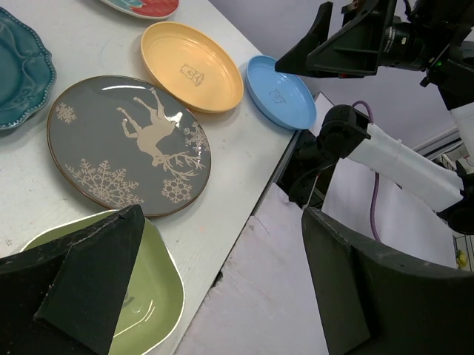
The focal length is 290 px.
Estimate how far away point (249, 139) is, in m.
0.55
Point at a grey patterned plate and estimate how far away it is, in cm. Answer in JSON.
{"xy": [126, 143], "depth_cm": 39.1}
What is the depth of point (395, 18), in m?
0.36
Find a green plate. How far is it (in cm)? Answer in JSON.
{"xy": [153, 302], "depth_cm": 32.1}
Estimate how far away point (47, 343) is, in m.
0.08
